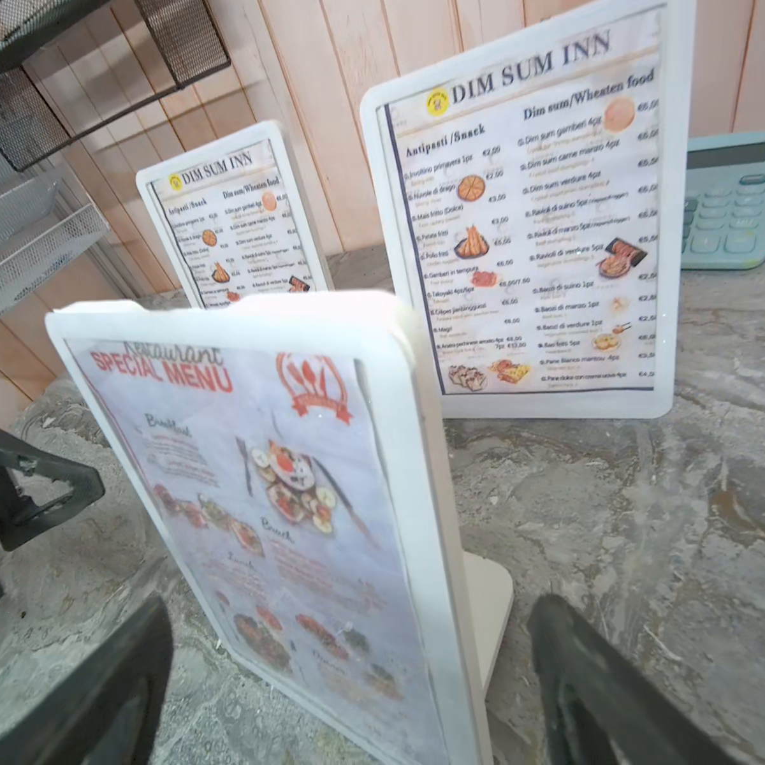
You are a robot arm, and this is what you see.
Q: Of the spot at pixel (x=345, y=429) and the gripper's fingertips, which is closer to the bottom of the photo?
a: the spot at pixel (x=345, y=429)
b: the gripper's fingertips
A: b
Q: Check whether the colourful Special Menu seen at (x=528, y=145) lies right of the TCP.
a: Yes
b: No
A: a
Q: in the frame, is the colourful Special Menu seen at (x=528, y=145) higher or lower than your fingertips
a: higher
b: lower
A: a
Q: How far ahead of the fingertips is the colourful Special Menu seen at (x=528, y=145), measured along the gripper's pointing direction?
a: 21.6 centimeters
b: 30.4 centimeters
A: a
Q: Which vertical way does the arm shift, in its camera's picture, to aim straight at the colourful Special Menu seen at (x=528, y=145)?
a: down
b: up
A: b
